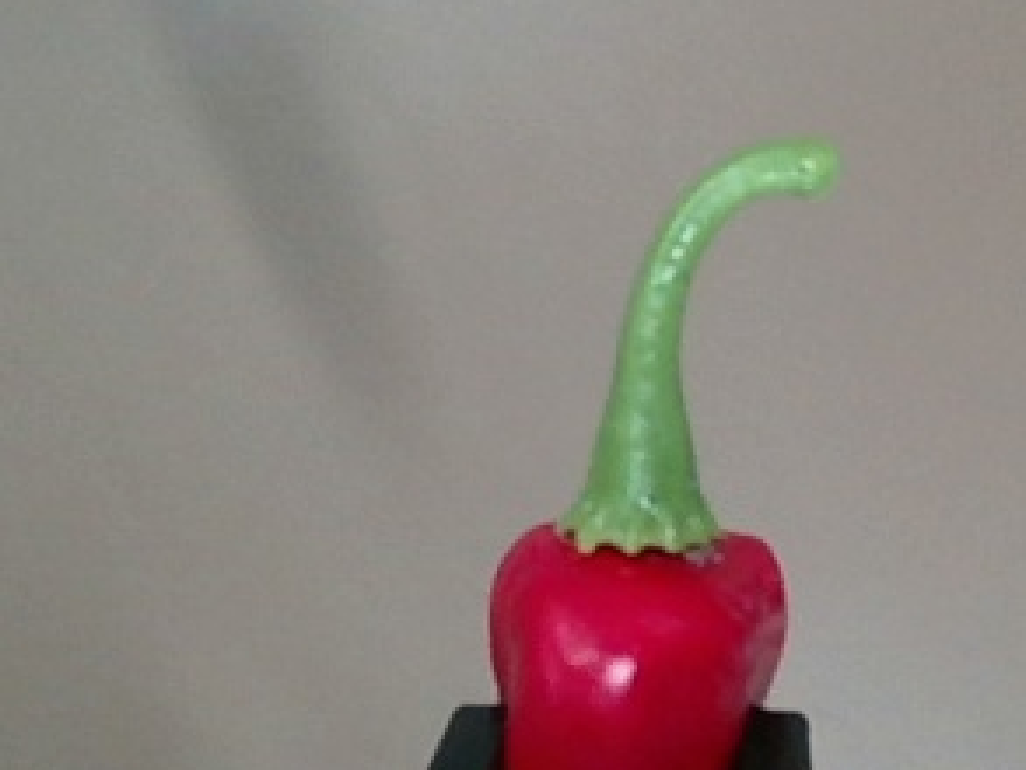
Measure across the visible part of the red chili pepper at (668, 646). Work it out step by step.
True size ≈ 3.2 cm
Endpoints: (492, 627), (774, 658)
Size in pixels = sqrt((774 - 492)^2 + (658 - 627)^2) = 284 px
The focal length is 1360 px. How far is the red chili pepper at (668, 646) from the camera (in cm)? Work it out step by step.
Depth = focal length * true size / size in pixels = 1360 * 3.2 / 284 = 15.3 cm
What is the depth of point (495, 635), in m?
0.156
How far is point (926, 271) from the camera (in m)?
0.503
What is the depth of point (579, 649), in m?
0.144
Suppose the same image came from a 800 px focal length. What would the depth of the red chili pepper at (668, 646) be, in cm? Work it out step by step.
Depth = focal length * true size / size in pixels = 800 * 3.2 / 284 = 9.0 cm
